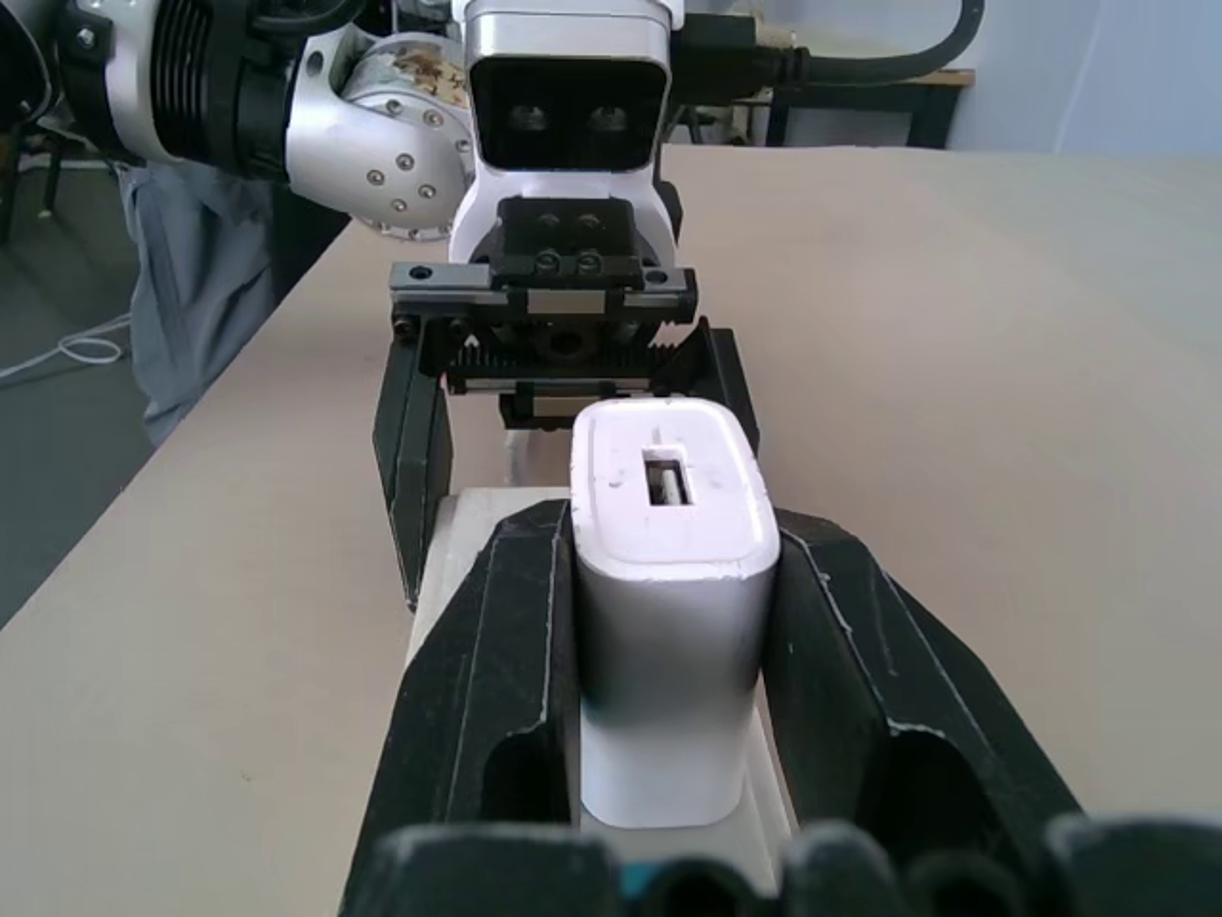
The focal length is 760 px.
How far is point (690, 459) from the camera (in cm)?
9.3
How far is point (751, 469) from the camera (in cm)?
9.2
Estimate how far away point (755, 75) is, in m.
0.171
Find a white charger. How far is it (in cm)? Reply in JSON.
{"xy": [673, 593], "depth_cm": 7.8}
